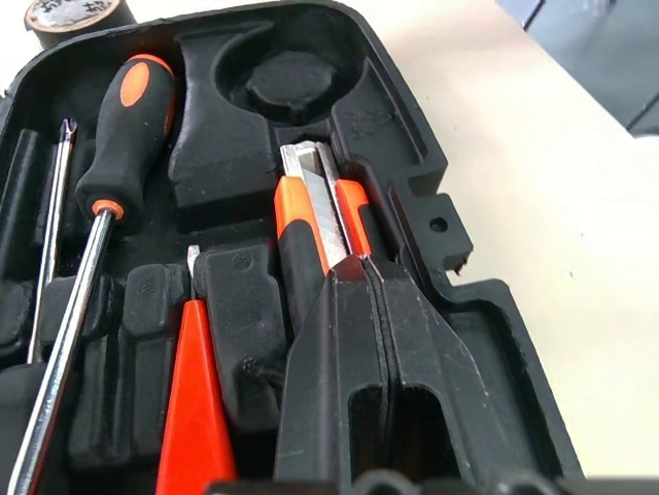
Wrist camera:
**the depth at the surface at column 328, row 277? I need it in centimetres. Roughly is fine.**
9 centimetres.

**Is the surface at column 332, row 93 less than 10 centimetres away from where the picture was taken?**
No.

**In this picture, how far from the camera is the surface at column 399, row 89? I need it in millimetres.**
132 millimetres.

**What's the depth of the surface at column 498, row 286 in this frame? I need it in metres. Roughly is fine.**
0.10 metres.

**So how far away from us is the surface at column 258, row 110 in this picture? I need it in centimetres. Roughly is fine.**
15 centimetres.

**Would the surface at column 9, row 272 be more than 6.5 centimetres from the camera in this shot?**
Yes.

